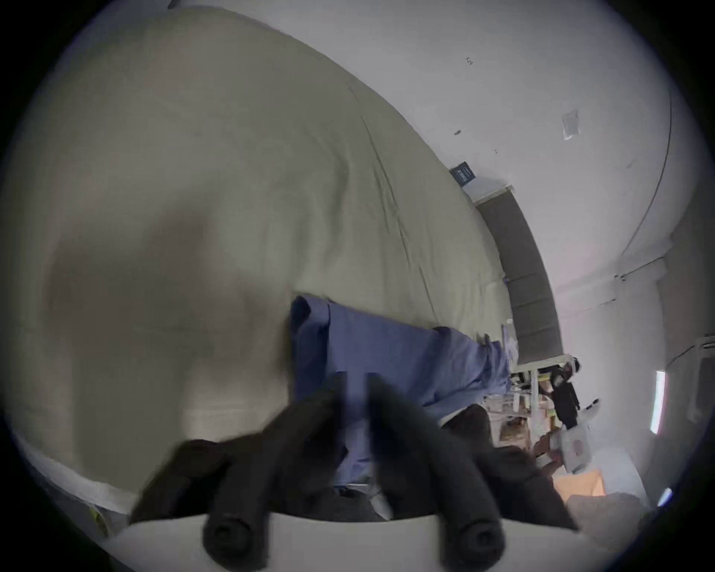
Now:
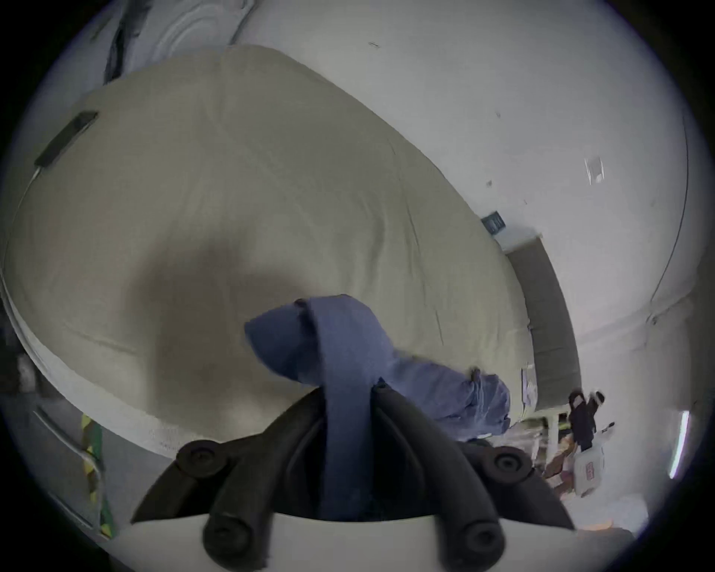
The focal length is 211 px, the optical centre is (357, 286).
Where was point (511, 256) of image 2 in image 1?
[482, 208]
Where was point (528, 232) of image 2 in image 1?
[499, 184]
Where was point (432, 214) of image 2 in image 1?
[402, 159]
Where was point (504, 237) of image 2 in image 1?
[474, 188]
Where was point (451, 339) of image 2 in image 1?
[440, 301]
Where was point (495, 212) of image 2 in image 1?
[463, 163]
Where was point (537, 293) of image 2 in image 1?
[510, 245]
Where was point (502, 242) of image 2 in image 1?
[471, 194]
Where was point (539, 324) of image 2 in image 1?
[514, 277]
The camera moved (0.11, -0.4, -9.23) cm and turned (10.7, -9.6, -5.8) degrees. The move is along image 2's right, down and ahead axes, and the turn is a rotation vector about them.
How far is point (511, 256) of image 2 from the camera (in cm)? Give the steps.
In image 1: (482, 208)
Lens distortion: too large to triangulate
Estimated depth ≈ 129.0 cm
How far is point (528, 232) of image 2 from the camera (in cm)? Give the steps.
In image 1: (499, 184)
Lens distortion: too large to triangulate
Estimated depth ≈ 122.0 cm
